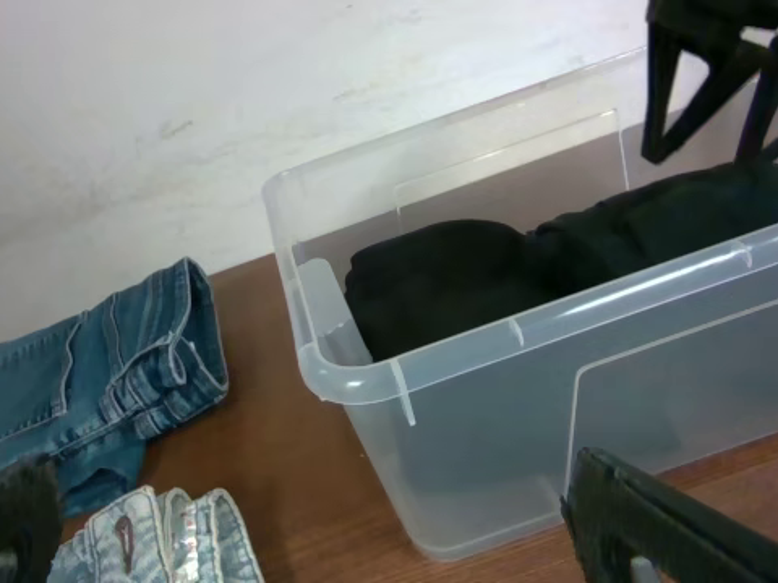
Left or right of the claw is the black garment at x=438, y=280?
Pretty sure it's right.
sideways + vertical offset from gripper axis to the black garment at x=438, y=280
Go 0.085 metres to the right and 0.086 metres down.
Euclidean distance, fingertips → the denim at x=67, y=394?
Around 0.371 metres to the denim at x=67, y=394.
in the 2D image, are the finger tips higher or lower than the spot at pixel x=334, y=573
In the 2D image, the finger tips appear higher than the spot at pixel x=334, y=573.
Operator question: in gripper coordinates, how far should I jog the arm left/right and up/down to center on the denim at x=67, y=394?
To center the denim at x=67, y=394 on the tool axis, the gripper moves 0.196 metres to the left and 0.178 metres down.
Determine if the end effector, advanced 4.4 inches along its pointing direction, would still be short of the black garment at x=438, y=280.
yes
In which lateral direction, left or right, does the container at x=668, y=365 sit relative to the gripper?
Easy: right.
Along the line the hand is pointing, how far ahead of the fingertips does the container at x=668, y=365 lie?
The container at x=668, y=365 is 0.104 metres ahead.
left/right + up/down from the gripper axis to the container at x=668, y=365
To center the container at x=668, y=365 on the tool axis, the gripper moves 0.139 metres to the right and 0.045 metres down.
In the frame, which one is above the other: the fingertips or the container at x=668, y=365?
In the frame, the container at x=668, y=365 is above the fingertips.
